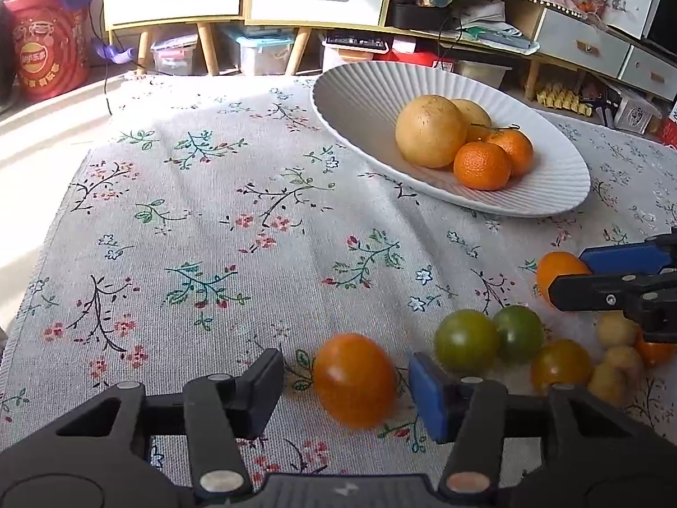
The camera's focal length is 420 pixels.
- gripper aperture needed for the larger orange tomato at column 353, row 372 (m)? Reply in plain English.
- That'd be about 0.028 metres.
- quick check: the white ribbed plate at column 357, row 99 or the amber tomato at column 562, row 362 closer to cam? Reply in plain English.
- Should be the amber tomato.
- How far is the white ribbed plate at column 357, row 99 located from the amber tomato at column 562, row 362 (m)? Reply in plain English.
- ~0.231 metres
